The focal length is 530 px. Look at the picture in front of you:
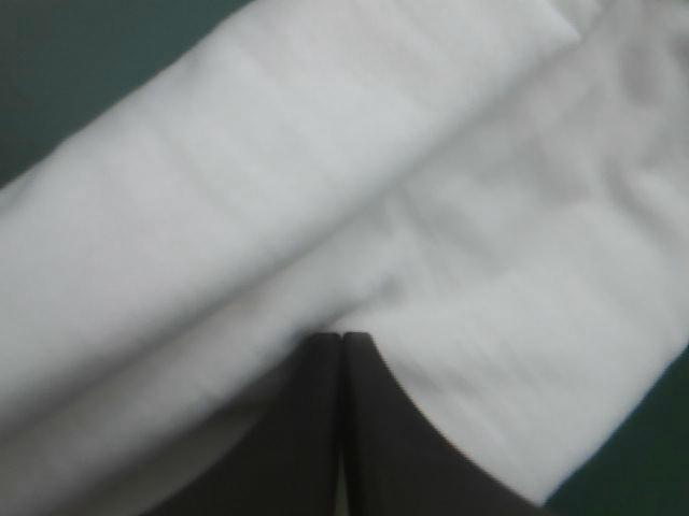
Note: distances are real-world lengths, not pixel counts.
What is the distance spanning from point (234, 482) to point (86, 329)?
0.156 ft

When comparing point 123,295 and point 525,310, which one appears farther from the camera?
point 525,310

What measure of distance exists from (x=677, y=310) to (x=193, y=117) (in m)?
0.141

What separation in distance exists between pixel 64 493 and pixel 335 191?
79 mm

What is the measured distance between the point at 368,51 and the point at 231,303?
0.064m

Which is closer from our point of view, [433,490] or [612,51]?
[433,490]

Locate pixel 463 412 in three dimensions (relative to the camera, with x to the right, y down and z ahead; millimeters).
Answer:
(30, 44, 131)

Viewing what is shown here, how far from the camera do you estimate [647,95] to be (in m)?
0.152

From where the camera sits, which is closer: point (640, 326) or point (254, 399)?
point (254, 399)

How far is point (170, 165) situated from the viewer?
0.104m

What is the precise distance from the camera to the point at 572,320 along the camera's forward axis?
0.141 metres

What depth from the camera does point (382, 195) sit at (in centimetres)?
12.5

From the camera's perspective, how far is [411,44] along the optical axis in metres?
0.124

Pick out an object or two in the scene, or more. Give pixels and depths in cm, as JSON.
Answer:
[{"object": "T-shirt", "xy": [269, 161], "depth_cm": 11.0}]

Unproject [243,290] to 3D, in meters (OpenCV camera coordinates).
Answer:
(-0.020, 0.012, 0.111)

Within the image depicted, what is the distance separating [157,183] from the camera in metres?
0.103

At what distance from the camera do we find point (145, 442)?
4.19 inches

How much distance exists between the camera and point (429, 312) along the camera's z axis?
129 mm
